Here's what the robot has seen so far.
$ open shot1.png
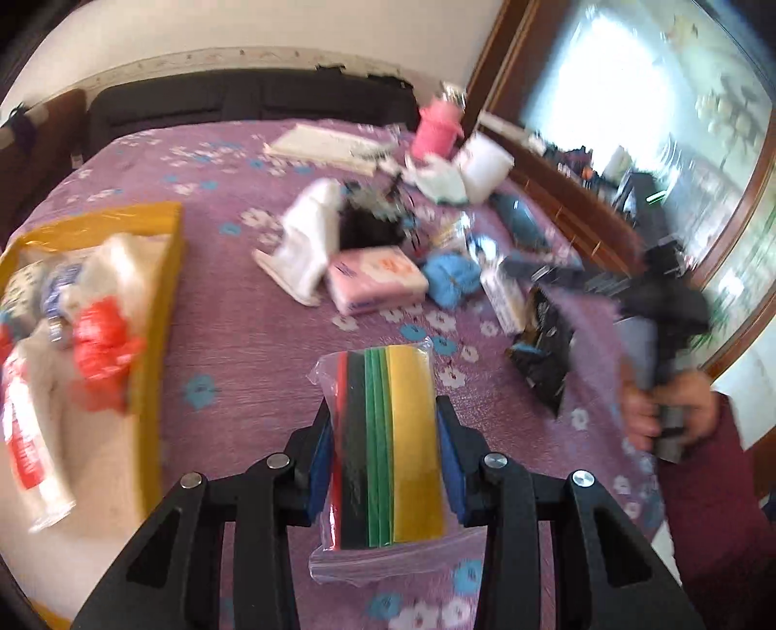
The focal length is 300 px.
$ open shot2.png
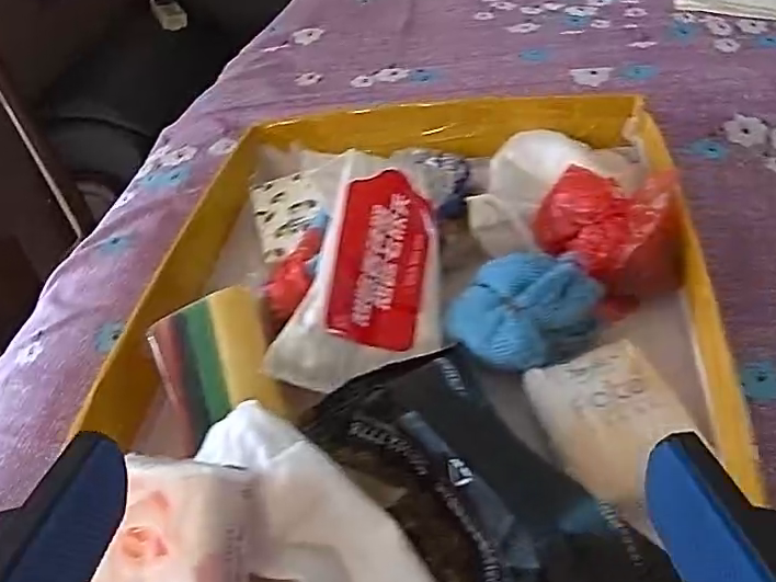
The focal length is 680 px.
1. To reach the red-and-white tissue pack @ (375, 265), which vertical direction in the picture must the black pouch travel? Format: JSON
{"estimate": "up"}
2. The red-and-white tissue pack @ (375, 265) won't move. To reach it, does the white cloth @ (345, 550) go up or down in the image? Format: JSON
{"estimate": "up"}
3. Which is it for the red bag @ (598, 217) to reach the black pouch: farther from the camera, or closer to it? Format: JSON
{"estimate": "closer"}
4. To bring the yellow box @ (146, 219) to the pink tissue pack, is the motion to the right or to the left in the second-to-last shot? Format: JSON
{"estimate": "right"}
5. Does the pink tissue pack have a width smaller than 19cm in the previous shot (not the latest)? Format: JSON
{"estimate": true}
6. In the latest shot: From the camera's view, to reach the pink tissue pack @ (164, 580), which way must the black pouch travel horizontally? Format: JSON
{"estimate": "left"}
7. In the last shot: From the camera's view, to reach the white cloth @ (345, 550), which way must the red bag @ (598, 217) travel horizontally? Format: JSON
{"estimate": "left"}
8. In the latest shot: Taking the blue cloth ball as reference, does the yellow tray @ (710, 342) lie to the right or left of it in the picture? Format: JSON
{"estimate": "right"}
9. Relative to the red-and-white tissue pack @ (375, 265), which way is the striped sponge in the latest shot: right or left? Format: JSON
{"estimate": "left"}
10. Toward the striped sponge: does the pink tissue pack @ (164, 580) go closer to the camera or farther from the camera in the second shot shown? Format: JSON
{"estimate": "farther"}
